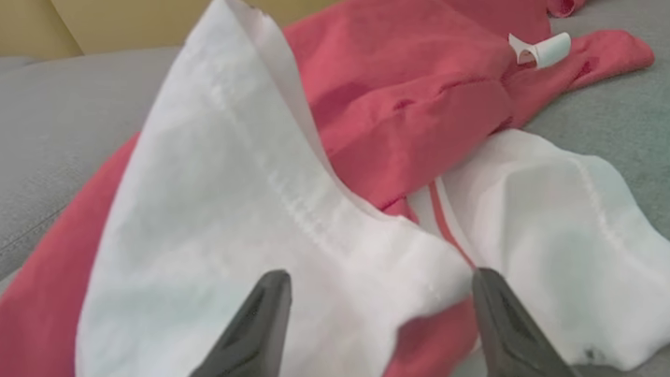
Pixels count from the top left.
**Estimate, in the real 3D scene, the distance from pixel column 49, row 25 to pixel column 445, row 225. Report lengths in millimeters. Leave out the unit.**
1639

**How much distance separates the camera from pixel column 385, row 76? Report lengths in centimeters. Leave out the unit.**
17.9

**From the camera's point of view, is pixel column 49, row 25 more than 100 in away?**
no

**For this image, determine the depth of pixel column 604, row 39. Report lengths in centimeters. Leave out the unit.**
25.5

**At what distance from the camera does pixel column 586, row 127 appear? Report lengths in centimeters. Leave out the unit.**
20.6

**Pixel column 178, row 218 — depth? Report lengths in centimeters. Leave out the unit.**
12.6

